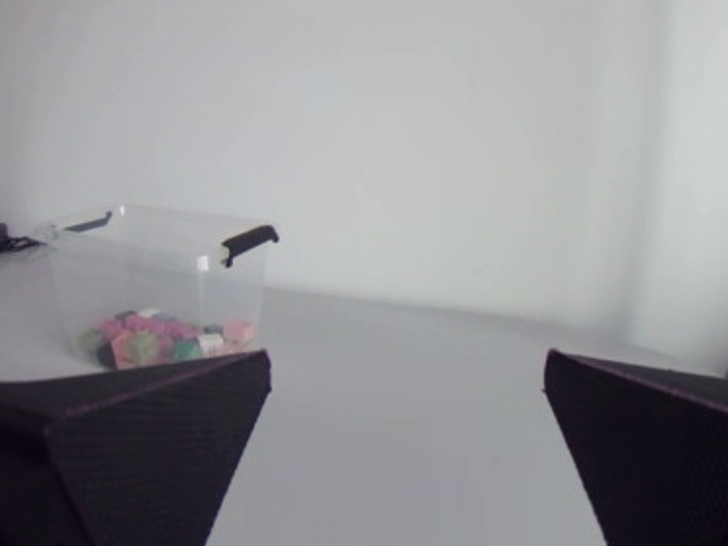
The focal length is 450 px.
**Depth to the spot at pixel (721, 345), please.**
The depth of the spot at pixel (721, 345) is 75 centimeters.

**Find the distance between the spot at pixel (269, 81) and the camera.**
The spot at pixel (269, 81) sits 76 centimeters from the camera.

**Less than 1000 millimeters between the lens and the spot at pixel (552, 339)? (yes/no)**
yes

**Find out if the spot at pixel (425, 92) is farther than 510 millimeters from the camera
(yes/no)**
yes

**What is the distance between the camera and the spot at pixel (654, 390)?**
The depth of the spot at pixel (654, 390) is 6 centimeters.

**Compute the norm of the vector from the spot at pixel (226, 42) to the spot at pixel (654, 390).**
The spot at pixel (226, 42) and the spot at pixel (654, 390) are 89 centimeters apart.

